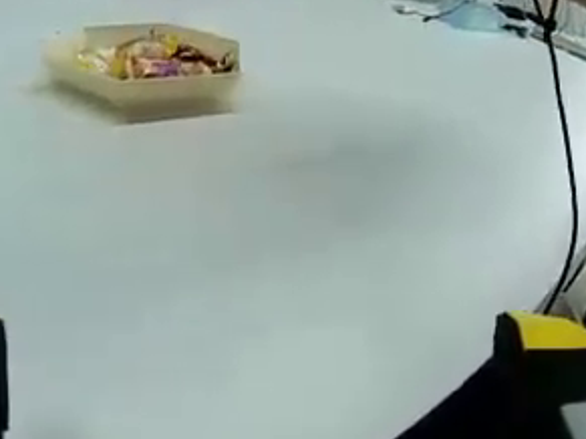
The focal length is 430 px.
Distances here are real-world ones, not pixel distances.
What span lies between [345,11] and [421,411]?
104.8cm

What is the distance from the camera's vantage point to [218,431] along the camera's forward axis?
0.145 metres

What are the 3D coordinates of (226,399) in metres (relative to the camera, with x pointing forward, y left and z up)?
(0.157, 0.024, -0.072)

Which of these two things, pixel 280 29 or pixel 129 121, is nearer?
pixel 129 121

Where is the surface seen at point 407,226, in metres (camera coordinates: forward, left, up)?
(0.274, -0.075, -0.006)

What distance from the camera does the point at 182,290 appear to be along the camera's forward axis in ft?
0.647

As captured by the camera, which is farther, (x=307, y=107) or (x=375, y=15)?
(x=375, y=15)

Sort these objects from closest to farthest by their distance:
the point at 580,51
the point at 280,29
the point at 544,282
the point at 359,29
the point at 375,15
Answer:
the point at 544,282 → the point at 280,29 → the point at 359,29 → the point at 375,15 → the point at 580,51

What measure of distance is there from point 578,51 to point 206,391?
301.2 centimetres

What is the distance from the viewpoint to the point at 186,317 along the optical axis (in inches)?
7.31

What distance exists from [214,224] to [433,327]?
0.438ft

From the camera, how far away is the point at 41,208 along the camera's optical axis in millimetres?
217

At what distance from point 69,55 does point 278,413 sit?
14.59 inches

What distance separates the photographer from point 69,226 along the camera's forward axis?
0.211 m

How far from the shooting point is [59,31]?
1.640ft

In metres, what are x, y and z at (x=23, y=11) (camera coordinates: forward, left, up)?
(0.576, 0.479, 0.353)

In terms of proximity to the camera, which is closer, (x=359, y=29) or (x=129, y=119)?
(x=129, y=119)

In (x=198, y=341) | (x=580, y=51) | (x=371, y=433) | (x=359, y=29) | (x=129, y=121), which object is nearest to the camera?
(x=371, y=433)

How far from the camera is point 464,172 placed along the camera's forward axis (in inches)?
13.88

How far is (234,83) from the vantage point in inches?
14.23

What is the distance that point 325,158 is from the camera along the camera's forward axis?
0.329 metres

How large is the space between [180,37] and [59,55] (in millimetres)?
168

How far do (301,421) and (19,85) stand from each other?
386mm
